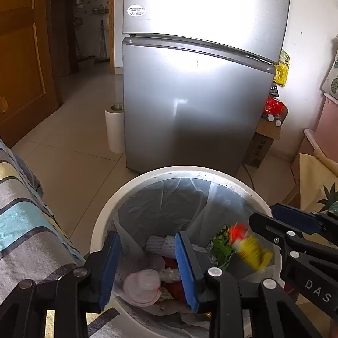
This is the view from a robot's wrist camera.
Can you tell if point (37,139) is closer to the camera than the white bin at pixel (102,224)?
no
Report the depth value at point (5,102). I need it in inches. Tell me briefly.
Along the camera's viewing axis, point (5,102) is 32.0in out.
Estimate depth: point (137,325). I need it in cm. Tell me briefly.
Measured from the camera, point (137,325) is 10.9cm away.
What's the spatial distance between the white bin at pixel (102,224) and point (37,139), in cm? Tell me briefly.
The white bin at pixel (102,224) and point (37,139) sit about 122.2cm from each other.
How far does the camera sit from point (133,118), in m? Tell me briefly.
Point (133,118) appears at a camera distance of 0.678m.
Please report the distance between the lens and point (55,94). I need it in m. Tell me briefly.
The distance from the camera to point (55,94) is 1.281m.
